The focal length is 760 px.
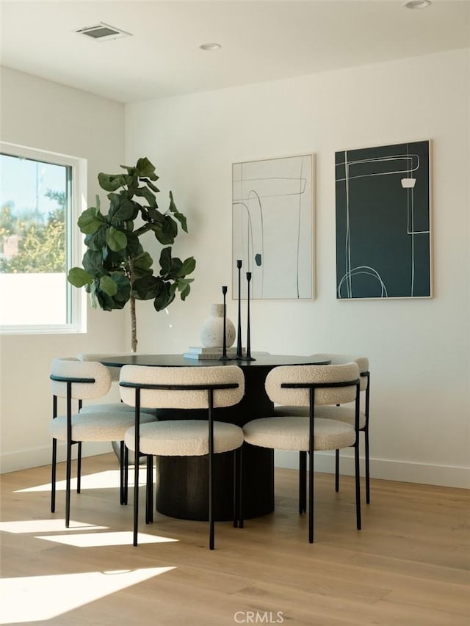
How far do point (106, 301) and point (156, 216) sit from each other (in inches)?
29.0

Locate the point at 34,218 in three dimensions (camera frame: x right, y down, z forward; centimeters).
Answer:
(-152, -71, 575)

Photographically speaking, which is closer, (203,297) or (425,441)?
(425,441)

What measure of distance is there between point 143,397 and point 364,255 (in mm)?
2321

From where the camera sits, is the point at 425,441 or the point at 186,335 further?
the point at 186,335

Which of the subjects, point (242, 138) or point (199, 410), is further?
point (242, 138)

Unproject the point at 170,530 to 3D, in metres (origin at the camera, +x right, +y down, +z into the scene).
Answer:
(-0.32, 1.09, 3.82)

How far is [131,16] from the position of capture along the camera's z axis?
4453 millimetres

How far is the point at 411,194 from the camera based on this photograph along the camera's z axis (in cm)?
507

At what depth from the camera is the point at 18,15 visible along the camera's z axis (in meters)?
4.43

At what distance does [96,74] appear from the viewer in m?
5.60

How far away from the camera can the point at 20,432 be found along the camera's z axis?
5.51 m

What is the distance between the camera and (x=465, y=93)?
16.1 ft

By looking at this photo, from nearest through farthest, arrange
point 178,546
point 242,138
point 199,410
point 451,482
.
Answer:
point 178,546, point 199,410, point 451,482, point 242,138

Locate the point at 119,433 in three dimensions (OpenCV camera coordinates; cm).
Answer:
(-58, 61, 385)

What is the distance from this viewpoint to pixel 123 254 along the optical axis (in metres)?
5.57

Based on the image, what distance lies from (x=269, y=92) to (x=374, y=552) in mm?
3539

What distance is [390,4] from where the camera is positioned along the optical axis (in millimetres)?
4242

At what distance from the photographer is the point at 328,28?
181 inches

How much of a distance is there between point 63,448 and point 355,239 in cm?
267

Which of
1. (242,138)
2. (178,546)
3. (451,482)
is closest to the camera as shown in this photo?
(178,546)

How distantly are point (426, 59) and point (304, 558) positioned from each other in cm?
336

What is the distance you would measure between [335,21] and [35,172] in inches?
101
